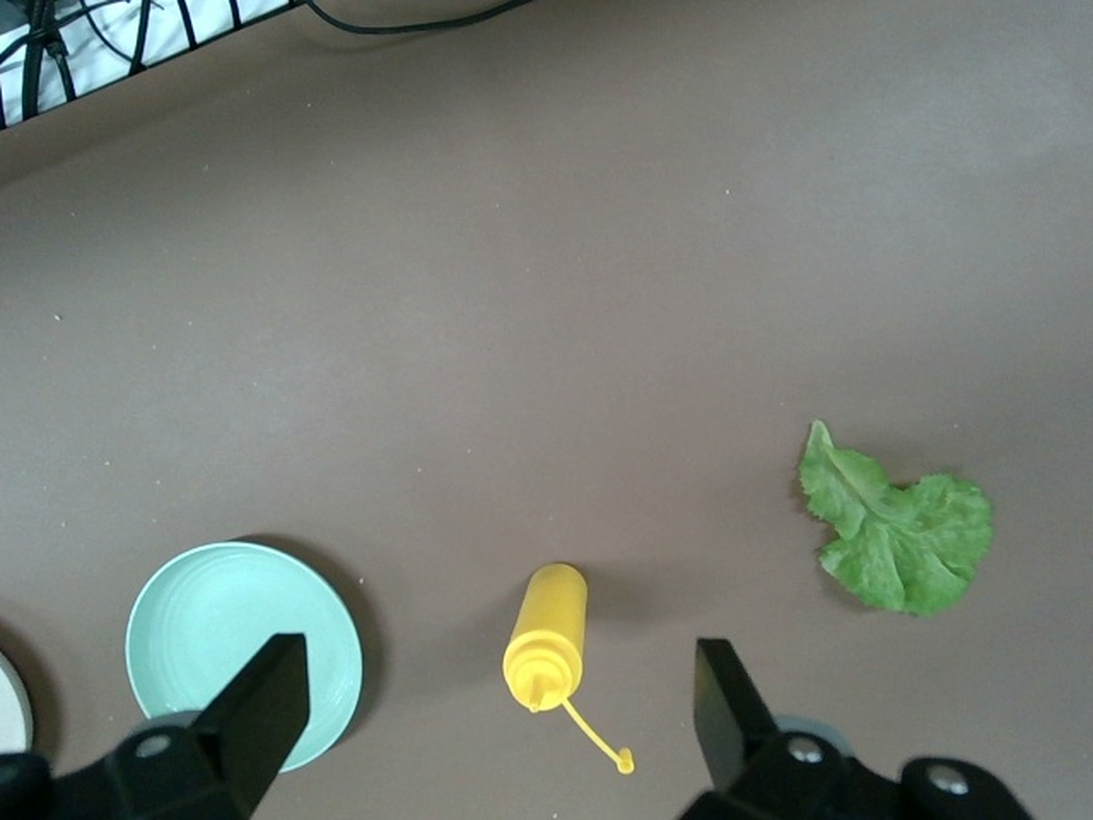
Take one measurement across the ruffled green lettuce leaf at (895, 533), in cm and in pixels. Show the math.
True size ≈ 13.9 cm
Endpoints: (804, 496), (975, 566)
Size in the image = sqrt((975 - 804)^2 + (566 - 496)^2) = 185 px
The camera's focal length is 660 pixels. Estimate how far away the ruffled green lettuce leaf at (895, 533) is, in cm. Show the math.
Depth = focal length * true size / size in the image = 660 * 13.9 / 185 = 49.6 cm
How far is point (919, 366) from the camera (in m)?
0.490
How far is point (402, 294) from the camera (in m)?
0.515
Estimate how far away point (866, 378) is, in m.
0.493
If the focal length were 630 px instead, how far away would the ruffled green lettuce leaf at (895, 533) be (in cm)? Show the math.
Depth = focal length * true size / size in the image = 630 * 13.9 / 185 = 47.3 cm
